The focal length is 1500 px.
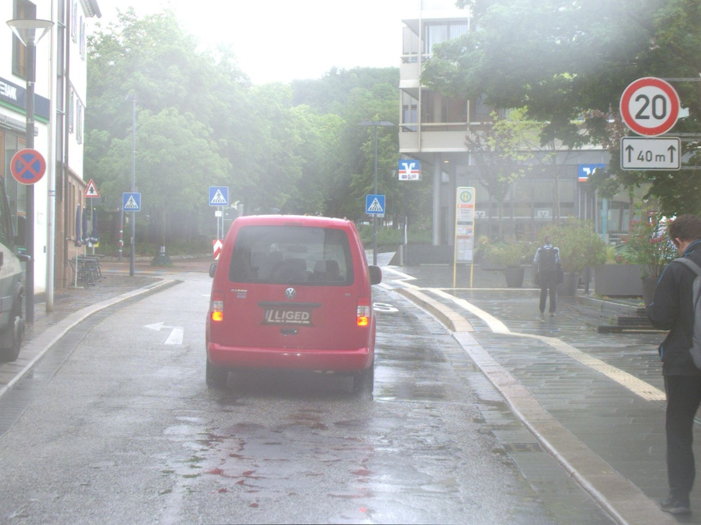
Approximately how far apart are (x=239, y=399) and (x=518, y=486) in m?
4.91

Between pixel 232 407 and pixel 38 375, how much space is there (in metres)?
3.10

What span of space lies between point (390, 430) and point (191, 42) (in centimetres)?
6088

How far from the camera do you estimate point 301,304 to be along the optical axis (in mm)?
14395

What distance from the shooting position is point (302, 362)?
563 inches

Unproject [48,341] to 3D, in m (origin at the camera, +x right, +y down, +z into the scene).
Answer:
(-4.08, 1.06, 20.20)

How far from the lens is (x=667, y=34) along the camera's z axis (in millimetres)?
20541

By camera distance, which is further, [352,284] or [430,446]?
[352,284]

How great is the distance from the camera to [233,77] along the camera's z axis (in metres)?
74.2

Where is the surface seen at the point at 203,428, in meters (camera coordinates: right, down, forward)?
(-1.22, 1.37, 12.51)

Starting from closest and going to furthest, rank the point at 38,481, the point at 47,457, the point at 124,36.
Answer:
the point at 38,481
the point at 47,457
the point at 124,36

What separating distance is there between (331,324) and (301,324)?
0.29m

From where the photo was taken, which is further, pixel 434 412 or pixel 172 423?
pixel 434 412

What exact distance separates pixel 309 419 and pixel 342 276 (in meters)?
1.46

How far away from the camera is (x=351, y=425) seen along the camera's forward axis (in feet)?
47.2

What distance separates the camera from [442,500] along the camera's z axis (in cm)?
920

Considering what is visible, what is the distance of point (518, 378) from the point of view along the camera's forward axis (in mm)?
17530

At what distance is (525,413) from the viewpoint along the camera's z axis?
1458 cm

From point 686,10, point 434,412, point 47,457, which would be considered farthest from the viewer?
point 686,10

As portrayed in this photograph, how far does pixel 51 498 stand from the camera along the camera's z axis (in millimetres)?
8844

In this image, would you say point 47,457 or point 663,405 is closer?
point 663,405

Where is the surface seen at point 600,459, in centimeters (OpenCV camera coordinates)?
(183, 143, 1100)

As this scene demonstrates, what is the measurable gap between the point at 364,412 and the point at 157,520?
19.7 ft
